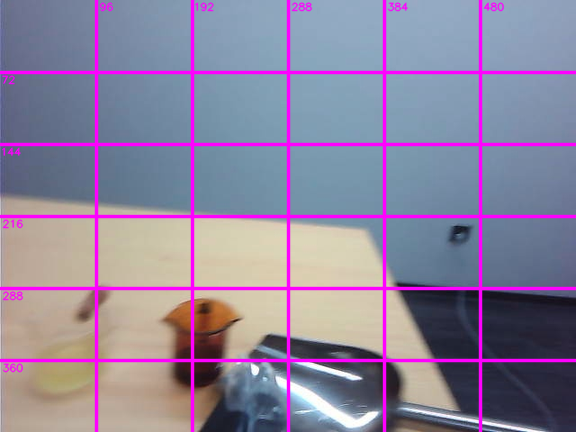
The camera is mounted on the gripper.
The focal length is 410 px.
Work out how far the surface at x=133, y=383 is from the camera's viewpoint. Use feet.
About 1.2 feet
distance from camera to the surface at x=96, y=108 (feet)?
About 5.5 feet
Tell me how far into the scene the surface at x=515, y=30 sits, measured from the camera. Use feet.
About 5.5 feet
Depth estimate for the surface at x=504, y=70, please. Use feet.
About 5.7 feet
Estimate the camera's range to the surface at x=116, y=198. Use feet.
About 6.0 feet
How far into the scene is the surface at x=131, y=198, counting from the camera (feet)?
About 6.0 feet
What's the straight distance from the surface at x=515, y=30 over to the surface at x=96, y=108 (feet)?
About 5.7 feet
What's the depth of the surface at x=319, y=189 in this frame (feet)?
About 6.1 feet
